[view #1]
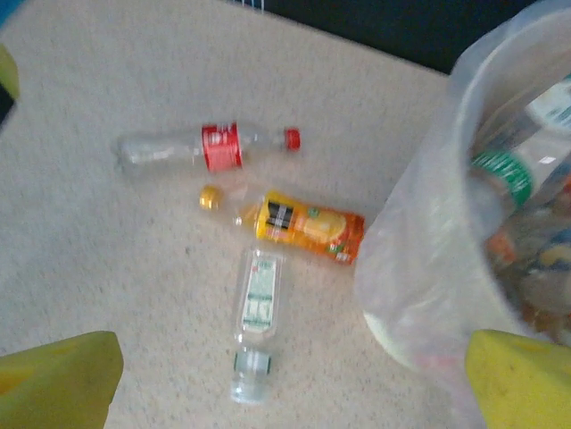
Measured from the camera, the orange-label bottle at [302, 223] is forty-one centimetres away.
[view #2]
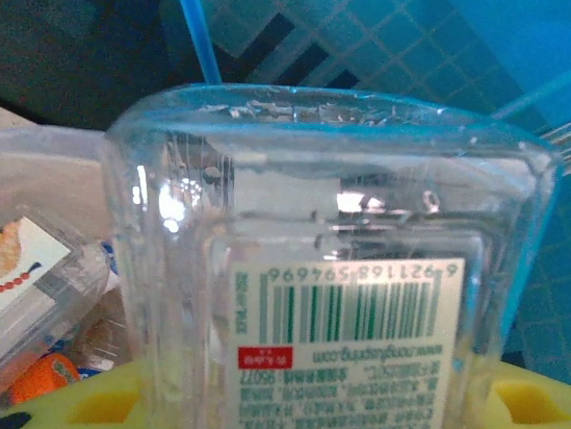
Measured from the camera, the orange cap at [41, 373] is twenty centimetres away.
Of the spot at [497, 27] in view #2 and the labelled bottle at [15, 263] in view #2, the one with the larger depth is the spot at [497, 27] in view #2.
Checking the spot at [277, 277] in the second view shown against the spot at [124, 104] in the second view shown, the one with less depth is the spot at [277, 277] in the second view shown.
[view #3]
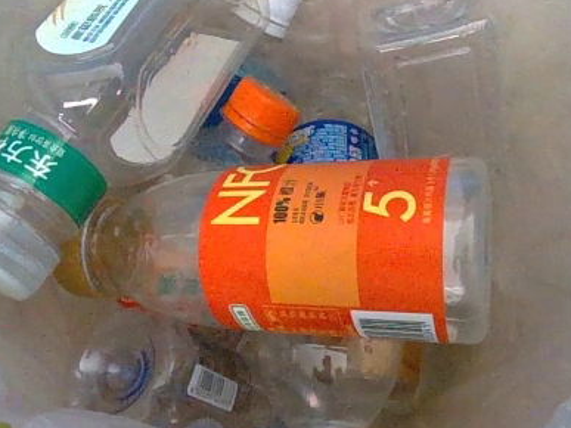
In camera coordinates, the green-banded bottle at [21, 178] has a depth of eighteen centimetres.
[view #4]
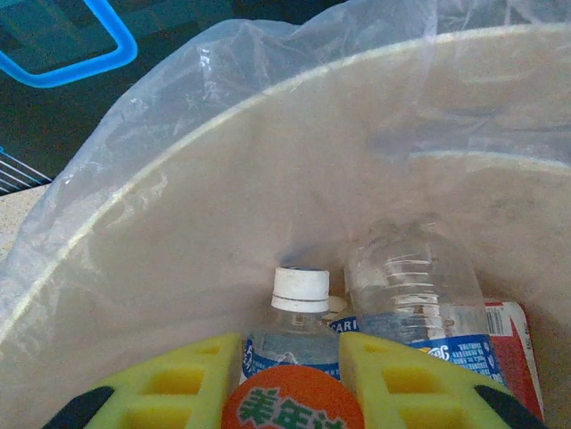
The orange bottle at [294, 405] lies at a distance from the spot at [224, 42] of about eight centimetres.
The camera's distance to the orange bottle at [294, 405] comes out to seven centimetres.
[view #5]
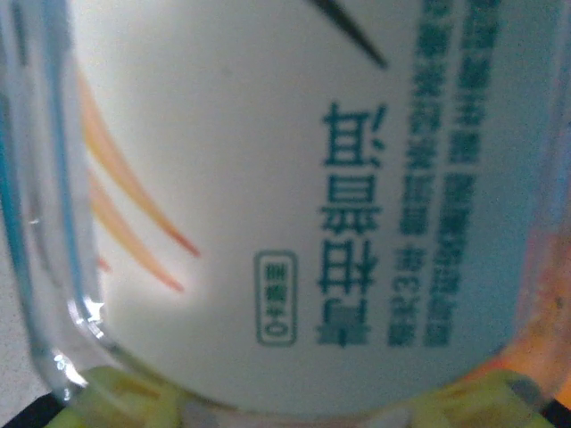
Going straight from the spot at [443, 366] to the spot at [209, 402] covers four centimetres.
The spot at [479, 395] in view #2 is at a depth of six centimetres.
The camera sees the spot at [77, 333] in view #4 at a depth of ten centimetres.
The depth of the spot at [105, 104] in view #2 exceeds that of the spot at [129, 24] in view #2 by eight centimetres.
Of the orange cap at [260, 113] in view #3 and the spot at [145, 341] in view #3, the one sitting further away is the orange cap at [260, 113] in view #3.
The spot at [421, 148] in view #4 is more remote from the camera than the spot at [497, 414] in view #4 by seven centimetres.
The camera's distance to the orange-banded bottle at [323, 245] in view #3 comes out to seventeen centimetres.
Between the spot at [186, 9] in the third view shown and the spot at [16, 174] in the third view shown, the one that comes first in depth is the spot at [16, 174] in the third view shown.
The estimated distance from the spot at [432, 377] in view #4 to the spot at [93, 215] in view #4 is nine centimetres.
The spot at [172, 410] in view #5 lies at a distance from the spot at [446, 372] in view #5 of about five centimetres.
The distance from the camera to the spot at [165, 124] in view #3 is twenty-two centimetres.
